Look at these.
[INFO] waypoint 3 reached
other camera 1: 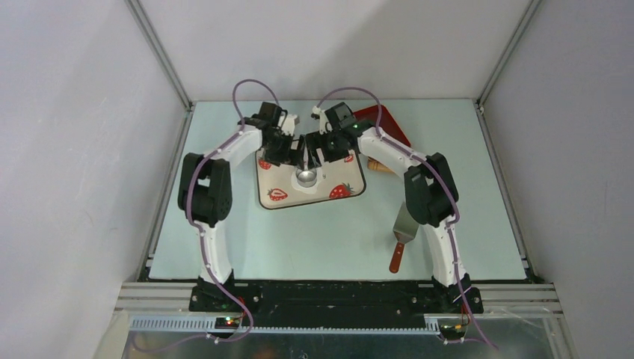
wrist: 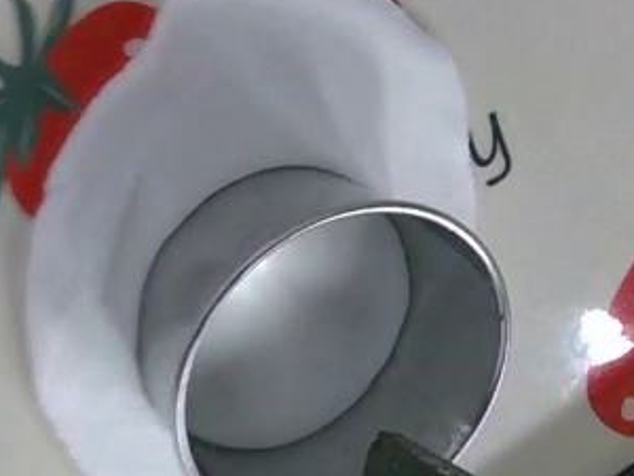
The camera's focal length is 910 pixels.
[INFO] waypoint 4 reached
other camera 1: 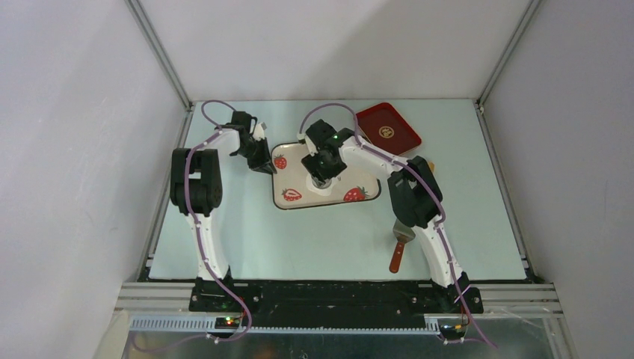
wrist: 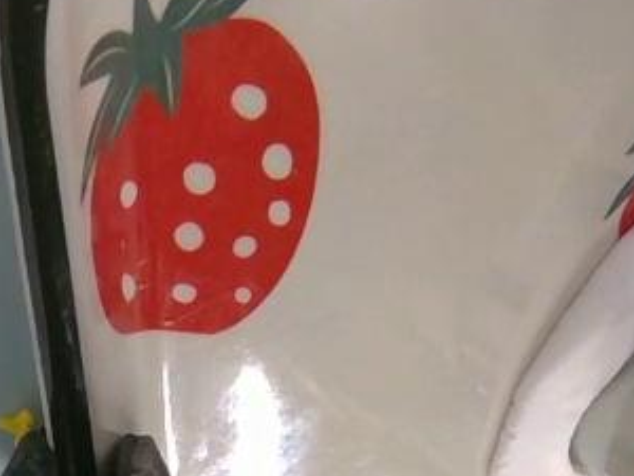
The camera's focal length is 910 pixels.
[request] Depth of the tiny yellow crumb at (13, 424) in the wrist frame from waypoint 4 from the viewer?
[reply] around 13.5 centimetres
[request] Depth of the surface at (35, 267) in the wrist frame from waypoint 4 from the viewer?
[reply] around 12.3 centimetres
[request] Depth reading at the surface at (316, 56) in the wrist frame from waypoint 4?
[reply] around 13.7 centimetres
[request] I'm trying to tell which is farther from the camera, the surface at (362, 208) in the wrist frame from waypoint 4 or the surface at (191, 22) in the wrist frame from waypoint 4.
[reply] the surface at (362, 208) in the wrist frame from waypoint 4
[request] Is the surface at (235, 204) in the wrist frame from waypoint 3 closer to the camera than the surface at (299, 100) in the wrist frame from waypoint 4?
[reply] no
